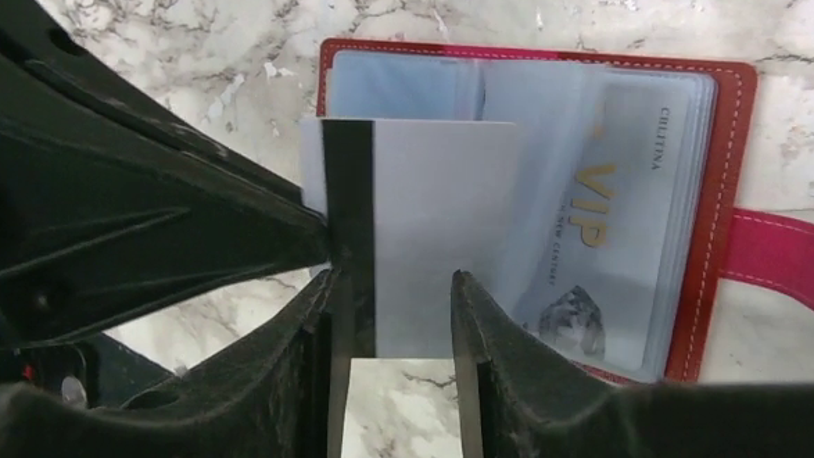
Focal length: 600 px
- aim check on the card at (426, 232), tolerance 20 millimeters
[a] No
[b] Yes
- [b]
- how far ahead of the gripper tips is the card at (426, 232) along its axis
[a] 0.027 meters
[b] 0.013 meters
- [b]
